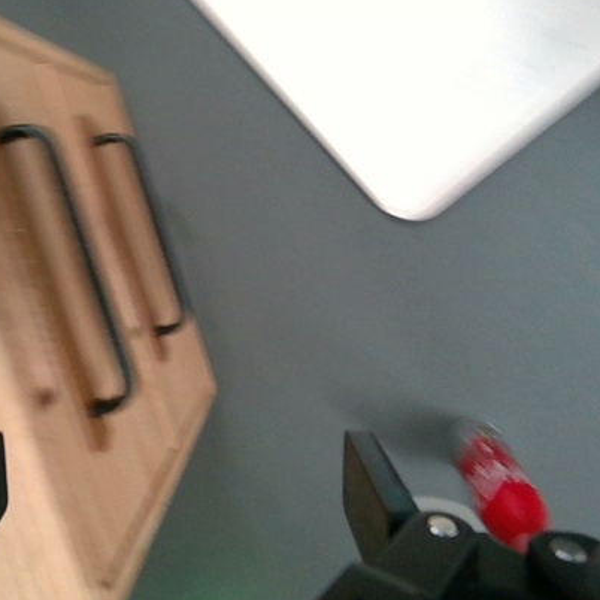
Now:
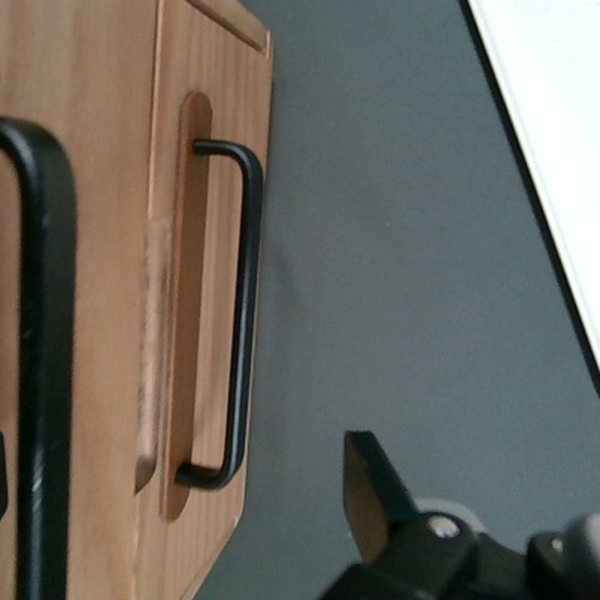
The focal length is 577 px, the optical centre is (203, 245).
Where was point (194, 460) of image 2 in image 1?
[163, 324]
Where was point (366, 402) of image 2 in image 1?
[256, 274]
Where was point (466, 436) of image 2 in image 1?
[319, 266]
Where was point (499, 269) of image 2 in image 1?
[294, 160]
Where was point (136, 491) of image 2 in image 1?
[134, 336]
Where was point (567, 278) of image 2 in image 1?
[330, 150]
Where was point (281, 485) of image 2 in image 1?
[229, 354]
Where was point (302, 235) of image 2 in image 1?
[176, 188]
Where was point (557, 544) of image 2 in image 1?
on the gripper
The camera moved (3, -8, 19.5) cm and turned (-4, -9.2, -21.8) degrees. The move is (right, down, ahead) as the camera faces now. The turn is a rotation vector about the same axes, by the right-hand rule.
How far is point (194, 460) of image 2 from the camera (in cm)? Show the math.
Match in image 1: (163, 324)
Lens distortion: small
Corrected for the turn = (163, 324) rotated by (4, 9.2, 21.8) degrees = (235, 281)
Shift in y = 281 − 460 = -179 px
Pixels from centre = 281 − 245 = 36 px
Depth = (focal length × move down − pixels from centre × move ahead) / shift = (577 × (-8) − 36 × 19.5) / (-179) = (-4616 − 702) / (-179) = -5318 / (-179) = 29.7 cm
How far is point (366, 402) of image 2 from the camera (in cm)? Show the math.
Match in image 1: (256, 274)
Lens distortion: small
Corrected for the turn = (256, 274) rotated by (4, 9.2, 21.8) degrees = (342, 271)
Shift in y = 271 − 402 = -131 px
Pixels from centre = 271 − 245 = 26 px
Depth = (focal length × move down − pixels from centre × move ahead) / shift = (577 × (-8) − 26 × 19.5) / (-131) = (-4616 − 507) / (-131) = -5123 / (-131) = 39.1 cm
